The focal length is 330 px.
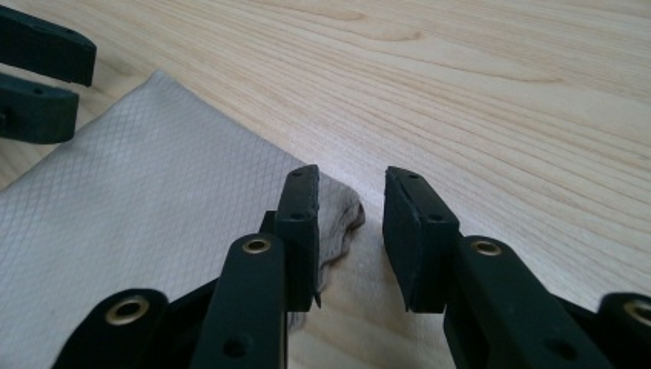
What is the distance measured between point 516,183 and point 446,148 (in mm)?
28

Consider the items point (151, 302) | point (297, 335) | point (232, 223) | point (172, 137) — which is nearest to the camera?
point (151, 302)

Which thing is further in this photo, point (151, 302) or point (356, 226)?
point (356, 226)

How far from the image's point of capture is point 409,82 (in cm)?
15.0

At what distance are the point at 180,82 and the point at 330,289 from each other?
0.423 feet

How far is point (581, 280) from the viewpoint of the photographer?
10.1 cm

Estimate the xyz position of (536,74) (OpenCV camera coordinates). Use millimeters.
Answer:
(91, -47, 143)

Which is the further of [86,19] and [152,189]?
[86,19]

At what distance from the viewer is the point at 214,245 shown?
0.122 metres

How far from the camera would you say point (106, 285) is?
4.70 inches

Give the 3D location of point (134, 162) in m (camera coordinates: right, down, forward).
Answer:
(-0.084, -0.010, 0.146)

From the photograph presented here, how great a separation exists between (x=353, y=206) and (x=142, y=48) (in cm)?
16.2

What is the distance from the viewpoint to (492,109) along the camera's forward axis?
5.38 inches

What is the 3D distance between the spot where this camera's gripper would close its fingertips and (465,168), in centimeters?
4.7

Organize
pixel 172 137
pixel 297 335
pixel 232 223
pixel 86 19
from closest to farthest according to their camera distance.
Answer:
pixel 297 335, pixel 232 223, pixel 172 137, pixel 86 19

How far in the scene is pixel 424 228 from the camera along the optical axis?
71 mm

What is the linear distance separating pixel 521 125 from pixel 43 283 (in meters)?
0.192

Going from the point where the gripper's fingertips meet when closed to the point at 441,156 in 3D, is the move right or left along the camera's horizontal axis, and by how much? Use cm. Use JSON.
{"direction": "right", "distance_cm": 3.6}

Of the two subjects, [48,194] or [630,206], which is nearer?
[630,206]

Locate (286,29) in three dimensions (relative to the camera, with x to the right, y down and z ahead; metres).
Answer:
(-0.021, -0.083, 0.179)

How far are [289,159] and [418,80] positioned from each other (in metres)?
0.068

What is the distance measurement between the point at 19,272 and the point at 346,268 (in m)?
0.125

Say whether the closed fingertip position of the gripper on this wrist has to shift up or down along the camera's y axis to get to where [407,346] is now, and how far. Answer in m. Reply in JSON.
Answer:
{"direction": "down", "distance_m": 0.041}

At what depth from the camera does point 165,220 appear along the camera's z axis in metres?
0.130

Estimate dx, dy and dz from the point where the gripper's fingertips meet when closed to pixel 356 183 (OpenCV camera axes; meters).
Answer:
(0.003, -0.007, 0.015)

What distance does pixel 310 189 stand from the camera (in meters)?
0.085

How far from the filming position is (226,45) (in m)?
0.179
